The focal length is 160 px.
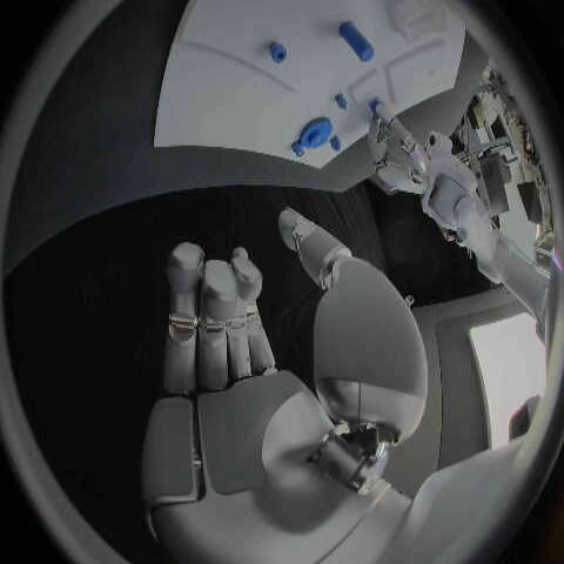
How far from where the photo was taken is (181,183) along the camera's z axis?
0.22m

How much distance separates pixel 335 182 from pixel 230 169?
475 millimetres

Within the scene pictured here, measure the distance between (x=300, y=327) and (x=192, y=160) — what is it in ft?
2.46

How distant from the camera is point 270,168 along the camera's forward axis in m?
0.32

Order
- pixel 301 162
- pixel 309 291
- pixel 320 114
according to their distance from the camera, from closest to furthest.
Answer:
pixel 320 114 → pixel 301 162 → pixel 309 291

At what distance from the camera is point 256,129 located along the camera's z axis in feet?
0.62

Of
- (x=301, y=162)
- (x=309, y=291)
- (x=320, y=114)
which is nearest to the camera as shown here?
(x=320, y=114)

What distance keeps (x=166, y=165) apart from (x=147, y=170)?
0.03 meters

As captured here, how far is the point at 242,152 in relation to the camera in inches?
9.05

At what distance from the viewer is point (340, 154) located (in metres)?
0.36

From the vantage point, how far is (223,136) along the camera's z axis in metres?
0.18

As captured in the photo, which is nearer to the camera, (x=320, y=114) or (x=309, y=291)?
(x=320, y=114)

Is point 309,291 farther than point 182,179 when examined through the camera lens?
Yes

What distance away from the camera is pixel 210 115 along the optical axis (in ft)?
0.44

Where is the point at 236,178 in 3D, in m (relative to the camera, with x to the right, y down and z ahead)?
(-0.083, -0.172, 0.294)

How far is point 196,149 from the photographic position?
0.579ft

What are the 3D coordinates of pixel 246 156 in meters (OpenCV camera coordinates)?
(-0.055, -0.178, 0.245)

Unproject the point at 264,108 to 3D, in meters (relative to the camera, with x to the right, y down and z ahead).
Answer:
(-0.016, -0.180, 0.158)

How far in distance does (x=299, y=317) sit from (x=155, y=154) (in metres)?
0.78

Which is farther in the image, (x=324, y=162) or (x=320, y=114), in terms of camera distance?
(x=324, y=162)

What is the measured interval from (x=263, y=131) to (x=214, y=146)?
76 millimetres

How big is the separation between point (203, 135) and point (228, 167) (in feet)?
0.31

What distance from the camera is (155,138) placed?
11.8 centimetres
